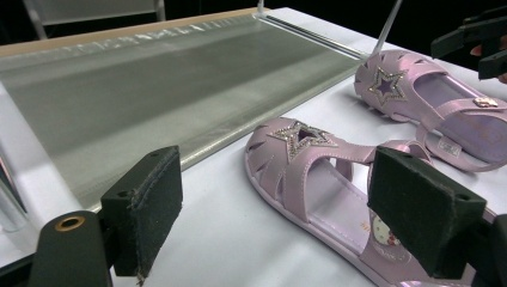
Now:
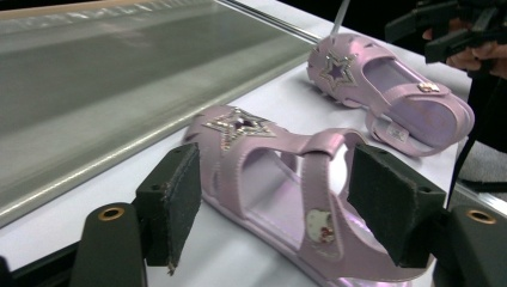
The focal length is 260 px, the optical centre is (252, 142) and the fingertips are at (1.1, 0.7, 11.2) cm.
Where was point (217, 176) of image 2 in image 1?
[282, 181]
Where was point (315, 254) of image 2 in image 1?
[380, 256]
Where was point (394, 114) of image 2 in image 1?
[444, 128]
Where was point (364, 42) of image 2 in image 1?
[414, 58]
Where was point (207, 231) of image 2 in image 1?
[272, 232]
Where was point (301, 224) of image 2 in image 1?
[363, 228]
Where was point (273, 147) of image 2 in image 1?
[337, 156]
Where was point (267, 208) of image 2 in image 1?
[327, 213]
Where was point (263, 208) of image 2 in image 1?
[323, 213]
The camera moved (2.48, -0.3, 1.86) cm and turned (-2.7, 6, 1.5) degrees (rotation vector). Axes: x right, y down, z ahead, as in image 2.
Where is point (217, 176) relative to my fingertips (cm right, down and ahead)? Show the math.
Match in image 1: (282, 181)
Lens distortion: small
With the camera's turn undone = (282, 181) rotated by (2.7, -6, -1.5) degrees = (255, 168)
Disparity in x = 255 - 217 = 38 px
Pixels from centre = 255 - 252 = 3 px
Depth = (focal length × move right - pixels from centre × move ahead) / disparity = (260 × 2.48 - 3 × 1.86) / 38 = (644.8 - 5.58) / 38 = 639.22 / 38 = 16.8 cm
Right of the camera = (x - centre x) × depth / focal length = (217 - 252) × 16.8 / 260 = -2.3 cm
Down from the camera = (y - centre y) × depth / focal length = (176 - 142) × 16.8 / 260 = 2.2 cm
Offset = (right, down, depth) - fingertips = (-2.3, 2.2, 16.8) - (1.1, 0.7, 11.2) = (-3.4, 1.5, 5.6) cm
Between the fingers? no
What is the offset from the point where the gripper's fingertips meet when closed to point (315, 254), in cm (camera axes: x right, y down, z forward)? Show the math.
Match in image 1: (380, 256)
Lens distortion: small
With the camera's turn undone = (380, 256) rotated by (2.7, -6, -1.5) degrees = (348, 234)
Disparity in x = 348 - 315 = 33 px
Pixels from centre = 348 - 252 = 96 px
Depth = (focal length × move right - pixels from centre × move ahead) / disparity = (260 × 2.48 - 96 × 1.86) / 33 = (644.8 - 178.56) / 33 = 466.24 / 33 = 14.1 cm
Right of the camera = (x - centre x) × depth / focal length = (315 - 252) × 14.1 / 260 = 3.4 cm
Down from the camera = (y - centre y) × depth / focal length = (254 - 142) × 14.1 / 260 = 6.1 cm
Offset = (right, down, depth) - fingertips = (3.4, 6.1, 14.1) - (1.1, 0.7, 11.2) = (2.3, 5.4, 2.9) cm
Between the fingers? no
